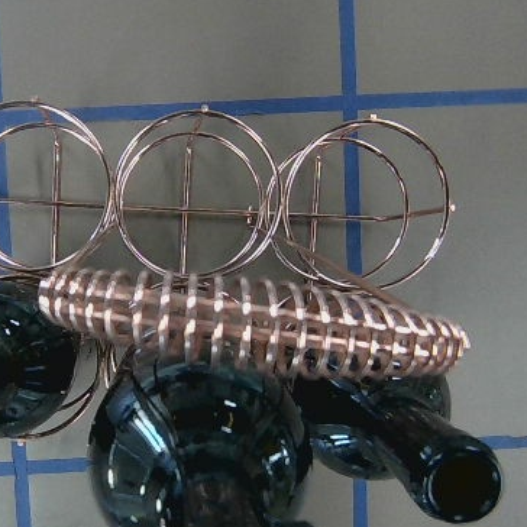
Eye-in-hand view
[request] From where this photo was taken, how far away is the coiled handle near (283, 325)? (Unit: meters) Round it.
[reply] around 0.14 meters
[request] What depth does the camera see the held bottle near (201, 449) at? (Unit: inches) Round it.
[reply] around 7 inches
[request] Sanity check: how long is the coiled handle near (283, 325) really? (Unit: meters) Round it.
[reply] around 0.09 meters
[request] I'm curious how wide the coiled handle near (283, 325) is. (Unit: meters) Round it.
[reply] around 0.02 meters
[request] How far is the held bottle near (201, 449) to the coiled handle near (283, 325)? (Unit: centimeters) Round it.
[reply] around 6 centimeters
